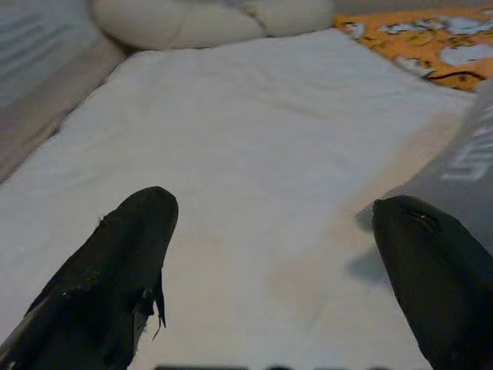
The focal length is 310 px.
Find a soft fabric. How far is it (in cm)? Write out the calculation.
Pixel: (155, 25)
Edge pixels: (100, 25), (330, 25)
Size in pixels = 330 − 100 = 230 px
Actual size ≈ 67.6 cm
Distance = focal length × actual size / size in pixels = 310 × 67.6 / 230 = 91.1 cm
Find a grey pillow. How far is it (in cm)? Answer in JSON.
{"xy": [454, 183], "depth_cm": 21.1}
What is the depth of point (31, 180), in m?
0.438
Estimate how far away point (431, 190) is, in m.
0.218
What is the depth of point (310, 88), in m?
0.629
